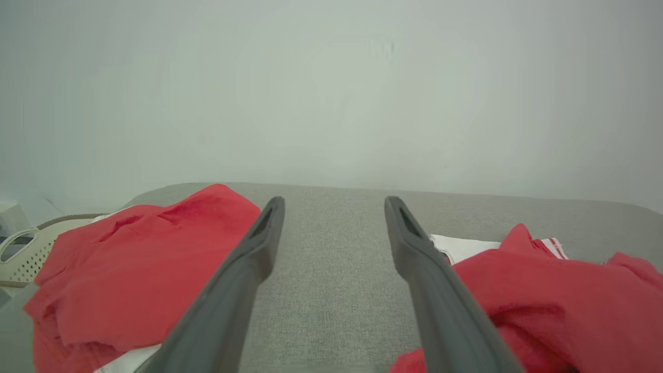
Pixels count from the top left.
distance camera to the garment at (x=559, y=306) (inches) = 6.0
pixel (x=277, y=137)–pixel (x=592, y=143) distance (inches) = 29.8
pixel (x=563, y=64) depth from viewpoint (inches) = 20.2
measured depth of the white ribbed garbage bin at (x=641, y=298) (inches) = can't see any white ribbed garbage bin
